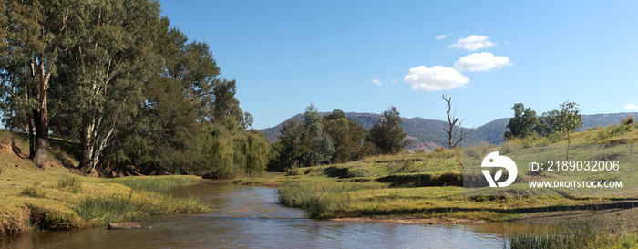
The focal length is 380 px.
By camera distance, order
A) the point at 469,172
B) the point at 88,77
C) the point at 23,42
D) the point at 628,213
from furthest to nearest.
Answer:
the point at 88,77
the point at 23,42
the point at 469,172
the point at 628,213

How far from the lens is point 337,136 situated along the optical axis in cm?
7531

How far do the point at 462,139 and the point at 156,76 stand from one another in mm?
39221

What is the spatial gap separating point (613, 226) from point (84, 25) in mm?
32651

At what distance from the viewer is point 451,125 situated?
51000 mm

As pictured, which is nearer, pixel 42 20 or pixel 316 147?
pixel 42 20

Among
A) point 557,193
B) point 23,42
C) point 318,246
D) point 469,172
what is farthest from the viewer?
point 23,42

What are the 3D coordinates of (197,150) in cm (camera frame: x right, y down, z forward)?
(-1444, 303, 4550)

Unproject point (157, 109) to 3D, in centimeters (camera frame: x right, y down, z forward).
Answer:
(-1768, -159, 4191)

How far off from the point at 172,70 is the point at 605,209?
158 feet

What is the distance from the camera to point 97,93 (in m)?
31.5

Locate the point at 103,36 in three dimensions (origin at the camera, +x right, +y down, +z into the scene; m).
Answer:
(-16.86, -6.84, 29.98)

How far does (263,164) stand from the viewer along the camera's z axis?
4941 cm

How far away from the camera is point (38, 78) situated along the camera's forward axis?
28203 mm

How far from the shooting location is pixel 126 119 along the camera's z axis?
35094 millimetres

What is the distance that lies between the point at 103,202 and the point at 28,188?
262 centimetres

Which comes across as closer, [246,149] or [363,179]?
[363,179]

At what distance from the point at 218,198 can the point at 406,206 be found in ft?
42.0

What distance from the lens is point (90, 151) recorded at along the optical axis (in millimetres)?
35000

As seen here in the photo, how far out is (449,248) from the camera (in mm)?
9695

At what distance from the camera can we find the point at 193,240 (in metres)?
10.6

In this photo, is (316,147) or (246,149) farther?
(316,147)

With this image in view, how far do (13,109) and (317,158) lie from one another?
4460cm
